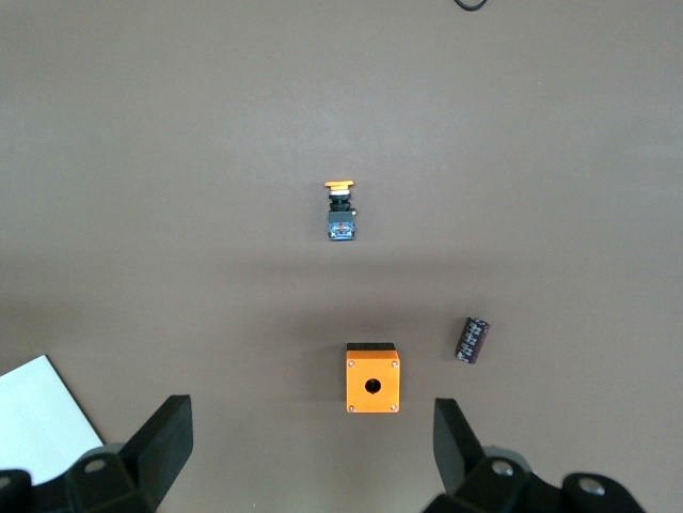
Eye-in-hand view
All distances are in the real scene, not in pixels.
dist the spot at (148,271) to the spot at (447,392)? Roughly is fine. 19 inches
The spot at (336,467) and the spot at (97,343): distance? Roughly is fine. 16 inches
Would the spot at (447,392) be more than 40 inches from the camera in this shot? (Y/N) N
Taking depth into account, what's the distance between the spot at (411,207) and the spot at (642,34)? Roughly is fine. 15 inches
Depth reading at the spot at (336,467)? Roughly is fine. 26 inches
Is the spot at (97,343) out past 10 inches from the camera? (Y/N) Y
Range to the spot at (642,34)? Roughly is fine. 21 inches
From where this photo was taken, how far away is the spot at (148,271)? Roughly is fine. 24 inches
